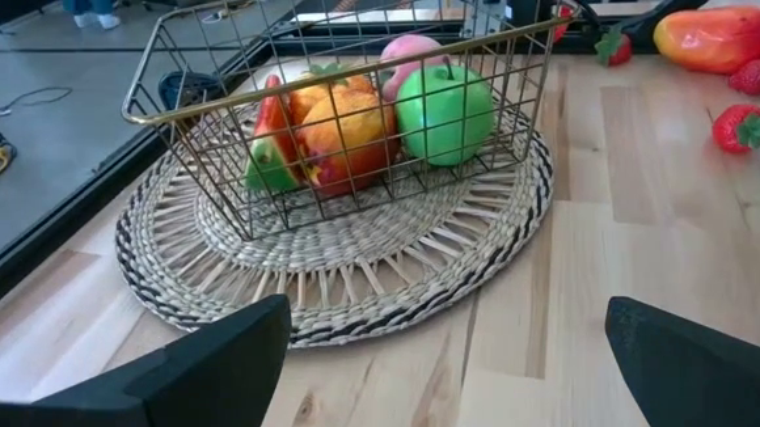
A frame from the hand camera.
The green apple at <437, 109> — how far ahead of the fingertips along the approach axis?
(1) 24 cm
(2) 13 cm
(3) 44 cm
1
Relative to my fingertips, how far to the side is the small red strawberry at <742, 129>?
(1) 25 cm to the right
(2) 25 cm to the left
1
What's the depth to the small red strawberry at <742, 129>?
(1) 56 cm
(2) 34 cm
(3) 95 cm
2
